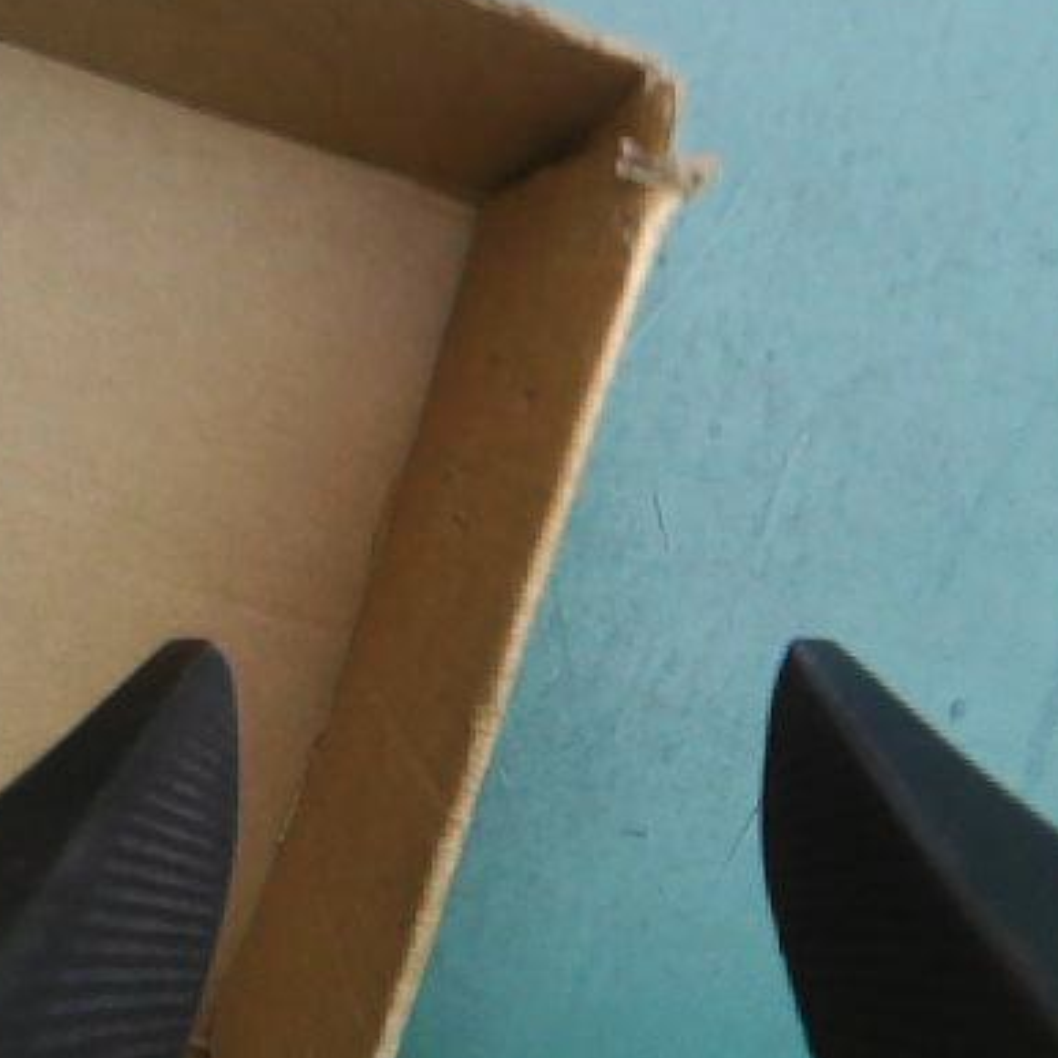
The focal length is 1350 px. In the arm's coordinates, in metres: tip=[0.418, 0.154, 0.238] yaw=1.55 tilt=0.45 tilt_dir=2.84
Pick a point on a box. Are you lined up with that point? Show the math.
Box: pixel (129, 266)
Going straight down, the gripper lands at: (406, 618)
Gap right in the picture ≈ -0.052 m
Gap up in the picture ≈ 0.063 m
Picture right, in the arm's axes = (cos(yaw), sin(yaw)) = (cos(1.55), sin(1.55)) = (0.021, 1.000)
Picture up, in the arm's axes = (-sin(yaw), cos(yaw)) = (-1.000, 0.021)
Move = gap right · picture right + gap up · picture up = -0.052 · (0.021, 1.000) + 0.063 · (-1.000, 0.021) = (-0.064, -0.051) m
New position = tip + move = (0.418, 0.154) + (-0.064, -0.051) = (0.354, 0.103) m
Distance to move = √((-0.064)² + (-0.051)²) = 0.082 m
Lined up (within 0.02 m)? 0.082 ≥ 0.02, so no
